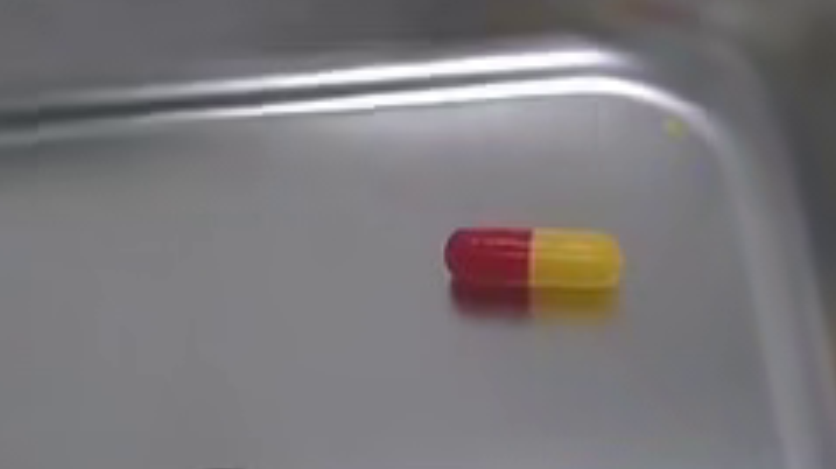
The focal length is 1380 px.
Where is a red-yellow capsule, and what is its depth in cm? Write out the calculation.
Location: (491, 260)
Endpoints: (445, 260), (620, 260)
Span in the image = 620 - 445 = 175 px
Actual span ~ 2.2 cm
Distance = focal length * actual span / span in the image = 1380 * 2.2 / 175 = 17.3 cm
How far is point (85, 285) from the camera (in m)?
0.180
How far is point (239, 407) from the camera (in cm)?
16.9
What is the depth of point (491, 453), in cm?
16.4
